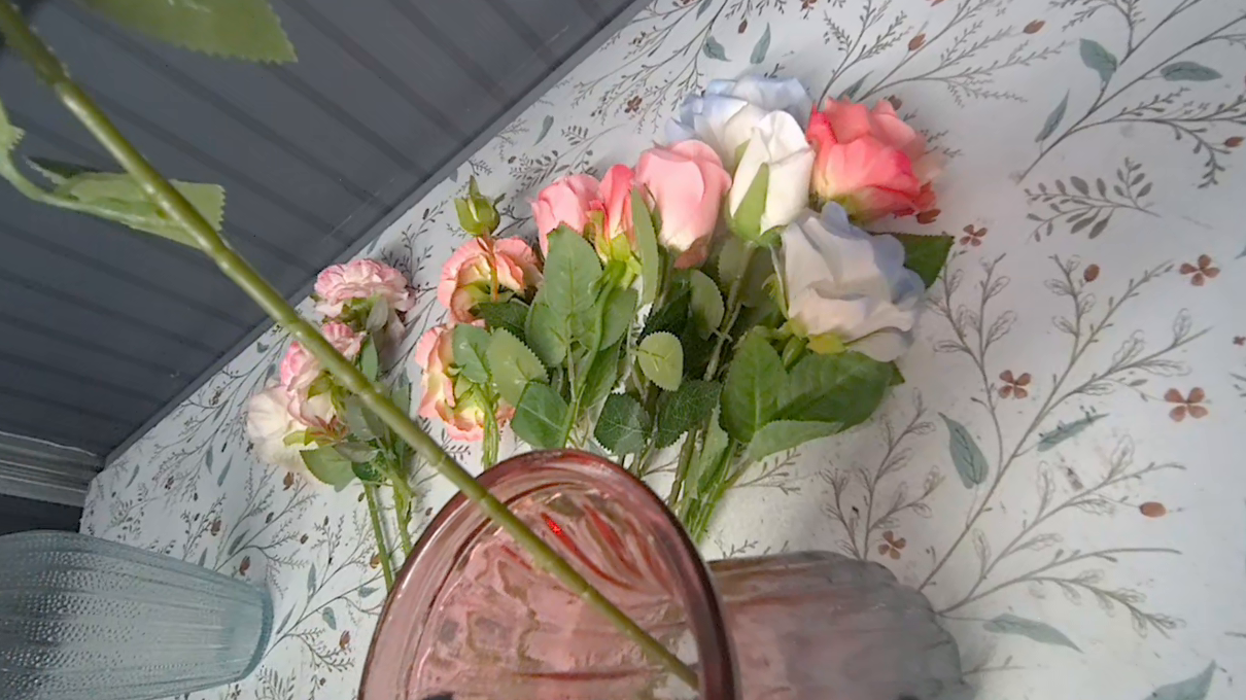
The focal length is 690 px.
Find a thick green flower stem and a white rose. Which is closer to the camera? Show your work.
Thick green flower stem: at (194, 221), depth ~ 13.1 cm
White rose: at (853, 290), depth ~ 31.0 cm
Compare the depths: 13.1 < 31.0
Closer: thick green flower stem
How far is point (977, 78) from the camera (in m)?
0.375
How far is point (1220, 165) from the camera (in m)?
0.298
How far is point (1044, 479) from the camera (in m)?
0.293
